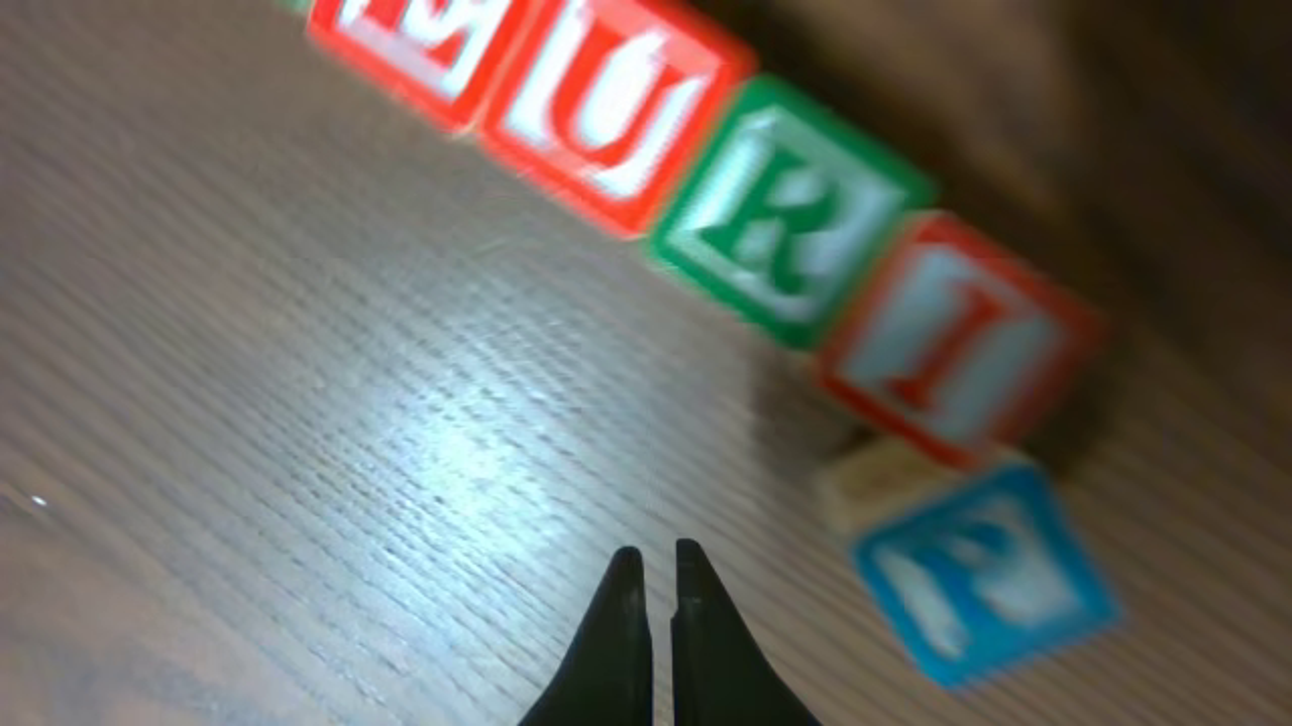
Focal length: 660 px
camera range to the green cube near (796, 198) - 9.2 centimeters
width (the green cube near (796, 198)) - 2.9 centimeters
